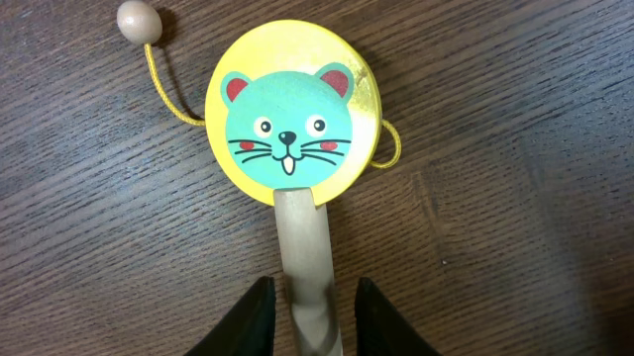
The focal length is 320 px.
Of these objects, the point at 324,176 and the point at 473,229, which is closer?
the point at 324,176

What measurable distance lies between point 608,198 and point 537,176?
1.01 inches

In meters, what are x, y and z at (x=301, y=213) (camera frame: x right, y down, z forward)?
(-0.005, 0.010, 0.090)

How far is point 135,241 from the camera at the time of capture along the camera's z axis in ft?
0.36

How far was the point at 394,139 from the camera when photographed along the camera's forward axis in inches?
4.14

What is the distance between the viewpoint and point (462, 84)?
0.10 m

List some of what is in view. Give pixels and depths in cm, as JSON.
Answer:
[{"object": "wooden table", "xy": [515, 198], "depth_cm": 10.8}]

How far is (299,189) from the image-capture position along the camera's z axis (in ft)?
0.29

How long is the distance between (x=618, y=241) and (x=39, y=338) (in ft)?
0.68

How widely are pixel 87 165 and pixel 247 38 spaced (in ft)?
0.23

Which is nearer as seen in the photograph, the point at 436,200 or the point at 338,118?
the point at 338,118

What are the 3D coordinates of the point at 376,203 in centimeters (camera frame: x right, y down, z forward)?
(2.0, 0.8, 10.8)

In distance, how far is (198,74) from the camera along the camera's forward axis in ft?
0.34

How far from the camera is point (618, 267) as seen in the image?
0.360ft

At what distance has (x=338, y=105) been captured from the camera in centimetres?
8.4

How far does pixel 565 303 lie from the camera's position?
0.11m

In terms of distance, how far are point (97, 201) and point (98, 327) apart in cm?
4.6
